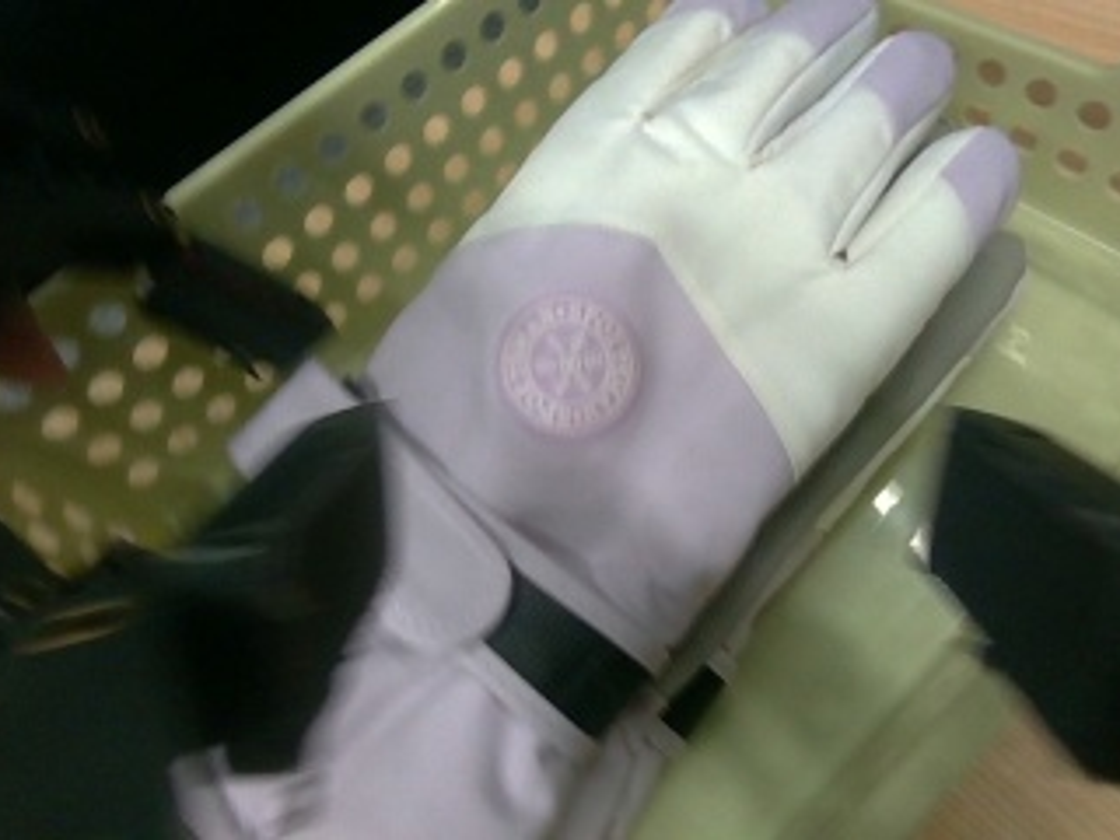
the round emblem width estimate: 28 millimeters
direct distance the round emblem at pixel (572, 365)–the white glove at pixel (649, 341): 18 millimeters
the white glove at pixel (649, 341) camera depth: 160 millimeters
